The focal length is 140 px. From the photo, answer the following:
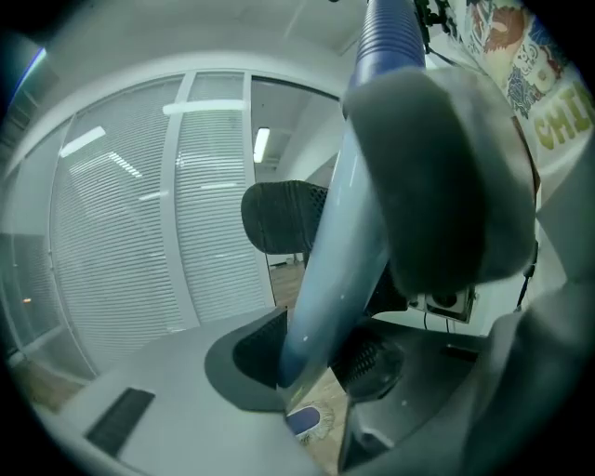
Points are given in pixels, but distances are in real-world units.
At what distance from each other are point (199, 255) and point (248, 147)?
0.70 m

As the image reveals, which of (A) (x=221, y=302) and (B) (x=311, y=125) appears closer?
(A) (x=221, y=302)

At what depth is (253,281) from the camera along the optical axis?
2.528ft

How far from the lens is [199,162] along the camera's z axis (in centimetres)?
63.5

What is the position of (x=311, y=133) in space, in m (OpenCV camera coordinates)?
(0.192, -2.075, 2.390)

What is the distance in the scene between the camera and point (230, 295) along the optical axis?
0.71 metres

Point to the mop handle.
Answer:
[339, 252]

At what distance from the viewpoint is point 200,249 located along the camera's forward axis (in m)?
0.65

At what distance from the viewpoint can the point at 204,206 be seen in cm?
66.2

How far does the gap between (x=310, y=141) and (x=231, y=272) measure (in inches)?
112.13

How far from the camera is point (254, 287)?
0.77 meters

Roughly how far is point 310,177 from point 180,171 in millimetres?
2719

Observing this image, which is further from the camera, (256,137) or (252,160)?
(256,137)

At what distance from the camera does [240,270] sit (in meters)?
0.74

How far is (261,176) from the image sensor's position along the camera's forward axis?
4084 millimetres

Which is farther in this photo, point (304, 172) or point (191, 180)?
point (304, 172)

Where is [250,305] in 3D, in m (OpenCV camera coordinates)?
(-0.306, 0.398, 0.758)

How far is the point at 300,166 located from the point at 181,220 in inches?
121.00
